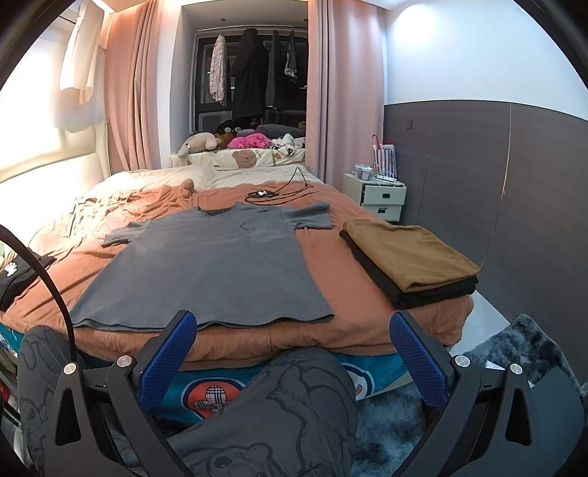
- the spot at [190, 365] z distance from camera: 286 mm
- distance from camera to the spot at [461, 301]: 378 mm
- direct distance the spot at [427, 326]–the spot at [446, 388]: 383 mm
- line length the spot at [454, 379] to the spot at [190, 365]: 334 mm
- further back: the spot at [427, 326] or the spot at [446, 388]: the spot at [427, 326]
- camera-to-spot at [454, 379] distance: 59 mm
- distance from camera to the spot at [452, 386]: 57 mm
